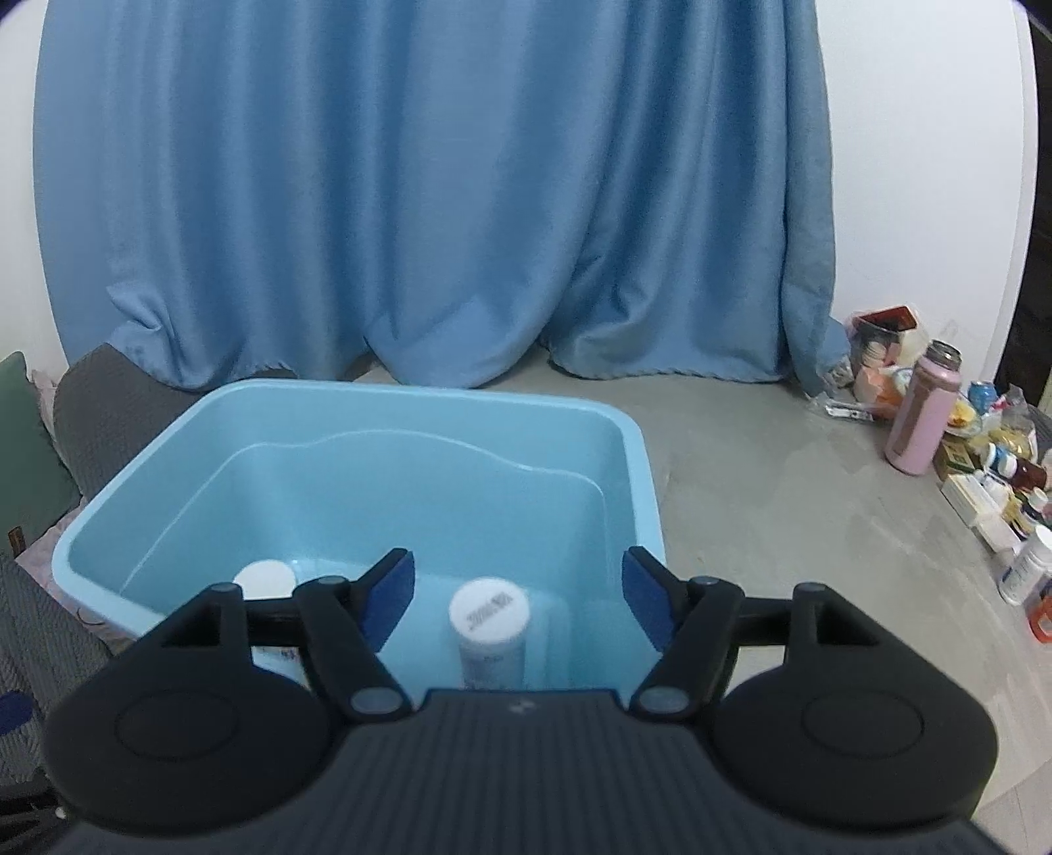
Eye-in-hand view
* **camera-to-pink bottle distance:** 48.0 cm
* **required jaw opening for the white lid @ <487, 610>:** 4.7 cm
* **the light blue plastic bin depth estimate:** 34.3 cm
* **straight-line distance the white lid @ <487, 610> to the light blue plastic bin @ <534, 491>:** 9.5 cm
